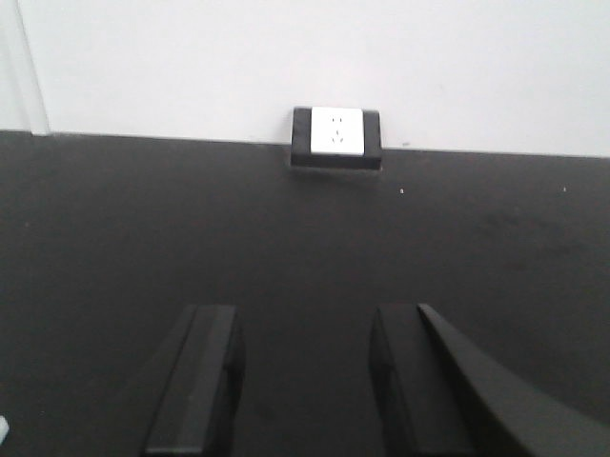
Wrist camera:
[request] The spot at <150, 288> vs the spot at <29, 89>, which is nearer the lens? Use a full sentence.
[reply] Between the spot at <150, 288> and the spot at <29, 89>, the one more in the foreground is the spot at <150, 288>.
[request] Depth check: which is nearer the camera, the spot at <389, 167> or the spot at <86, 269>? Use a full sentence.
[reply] Checking the spot at <389, 167> against the spot at <86, 269>, the one with less depth is the spot at <86, 269>.
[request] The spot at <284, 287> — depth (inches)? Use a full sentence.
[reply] The camera sees the spot at <284, 287> at a depth of 20.4 inches.
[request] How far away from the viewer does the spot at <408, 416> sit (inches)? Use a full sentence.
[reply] The z-distance from the camera to the spot at <408, 416> is 3.1 inches.
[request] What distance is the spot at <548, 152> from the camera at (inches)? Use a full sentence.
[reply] The distance between the camera and the spot at <548, 152> comes out to 32.9 inches.
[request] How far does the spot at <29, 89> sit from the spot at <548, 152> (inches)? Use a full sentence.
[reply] The distance of the spot at <548, 152> from the spot at <29, 89> is about 34.8 inches.
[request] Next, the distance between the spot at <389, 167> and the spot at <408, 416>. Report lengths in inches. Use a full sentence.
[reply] Measured point to point, the spot at <389, 167> and the spot at <408, 416> are 27.9 inches apart.
